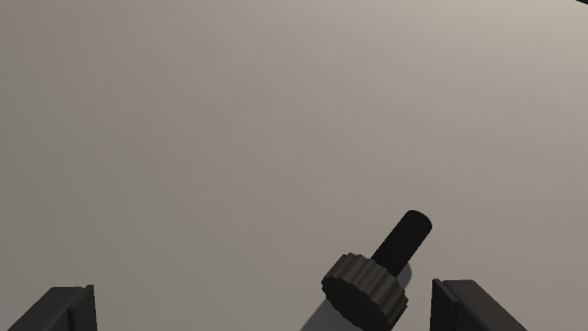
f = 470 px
Q: ok so the bolt seen at (371,284) and the spot at pixel (330,302), which one is further away from the camera in this shot
Answer in a sentence.
A: Of the bolt seen at (371,284) and the spot at pixel (330,302), the more distant from the viewpoint is the spot at pixel (330,302).
Q: Camera-to-spot at pixel (143,162) range? Answer in a sentence.
A: Along the camera's viewing axis, the spot at pixel (143,162) is 28.3 centimetres out.
Q: How far does the camera sit from the spot at pixel (210,241)? Answer in a sentence.
A: The image puts the spot at pixel (210,241) at a depth of 25.4 centimetres.
Q: How far from the spot at pixel (330,302) is the bolt seen at (371,284)? Answer in a sentence.
A: The bolt seen at (371,284) and the spot at pixel (330,302) are 4.1 centimetres apart.
Q: how far is it the spot at pixel (143,162) to the spot at pixel (210,241)
Answer in a sentence.
A: The distance of the spot at pixel (143,162) from the spot at pixel (210,241) is about 7.0 centimetres.
Q: Depth estimate for the spot at pixel (201,179), please. Answer in a sentence.
A: In this image, the depth of the spot at pixel (201,179) is roughly 27.9 centimetres.
